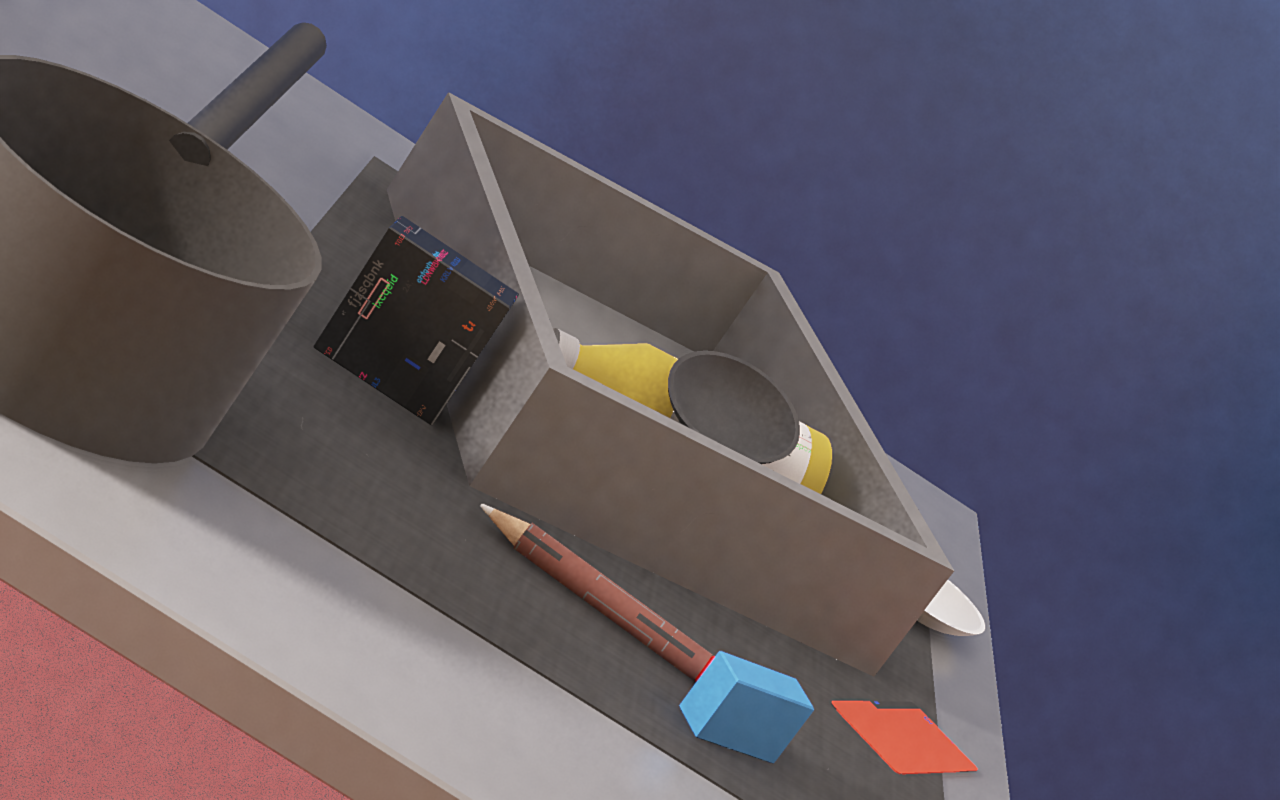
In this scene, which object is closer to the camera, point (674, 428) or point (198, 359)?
point (198, 359)

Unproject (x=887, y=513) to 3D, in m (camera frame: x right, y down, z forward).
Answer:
(0.138, 0.063, 1.372)

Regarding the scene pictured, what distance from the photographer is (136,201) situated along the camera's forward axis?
114.5 centimetres

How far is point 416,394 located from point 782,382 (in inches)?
13.58

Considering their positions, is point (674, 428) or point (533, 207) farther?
point (533, 207)

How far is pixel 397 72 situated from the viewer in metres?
3.760

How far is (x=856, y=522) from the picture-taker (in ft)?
4.228

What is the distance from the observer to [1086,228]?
144.08 inches

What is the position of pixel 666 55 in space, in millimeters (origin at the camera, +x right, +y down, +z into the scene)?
(40, -515, 3690)

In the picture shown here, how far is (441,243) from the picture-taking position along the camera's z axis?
1.268 m

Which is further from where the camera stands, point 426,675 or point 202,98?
point 202,98

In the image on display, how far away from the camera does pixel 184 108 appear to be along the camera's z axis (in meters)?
1.468

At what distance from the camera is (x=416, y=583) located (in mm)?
1102

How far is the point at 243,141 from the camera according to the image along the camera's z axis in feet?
4.858

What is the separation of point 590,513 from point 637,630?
0.293 feet

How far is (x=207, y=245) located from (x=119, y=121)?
6.9 cm

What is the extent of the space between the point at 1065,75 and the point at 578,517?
98.46 inches
